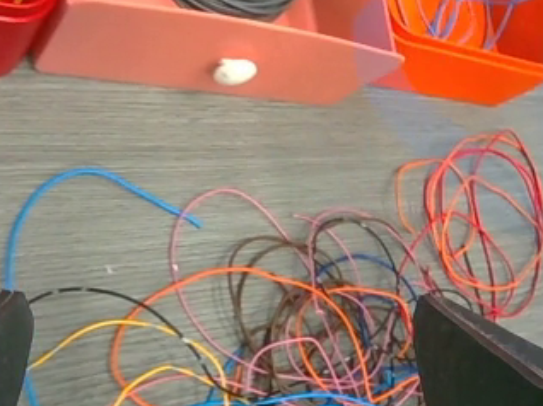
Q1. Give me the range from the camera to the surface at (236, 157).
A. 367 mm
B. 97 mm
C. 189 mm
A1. A. 367 mm

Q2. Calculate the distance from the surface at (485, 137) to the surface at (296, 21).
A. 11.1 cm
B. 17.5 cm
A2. B. 17.5 cm

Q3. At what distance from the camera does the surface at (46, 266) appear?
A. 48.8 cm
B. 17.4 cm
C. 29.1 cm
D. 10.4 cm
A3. C. 29.1 cm

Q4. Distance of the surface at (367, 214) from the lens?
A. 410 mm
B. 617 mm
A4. A. 410 mm

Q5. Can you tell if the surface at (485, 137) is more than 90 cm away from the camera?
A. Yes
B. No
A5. B. No

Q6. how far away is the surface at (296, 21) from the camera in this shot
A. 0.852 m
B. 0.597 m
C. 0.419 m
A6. C. 0.419 m

